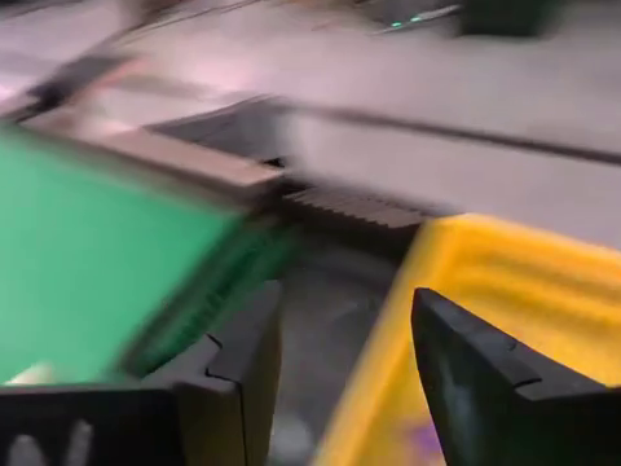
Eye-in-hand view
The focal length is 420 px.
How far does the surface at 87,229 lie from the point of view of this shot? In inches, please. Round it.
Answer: 13 inches from the camera.
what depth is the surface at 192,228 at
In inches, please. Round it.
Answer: Roughly 13 inches from the viewpoint.
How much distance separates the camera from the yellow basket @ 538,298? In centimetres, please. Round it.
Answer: Its depth is about 20 centimetres.
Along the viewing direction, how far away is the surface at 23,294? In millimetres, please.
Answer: Estimated at 292 millimetres.
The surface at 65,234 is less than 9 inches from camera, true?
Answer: No
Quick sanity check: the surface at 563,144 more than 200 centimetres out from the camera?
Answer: No
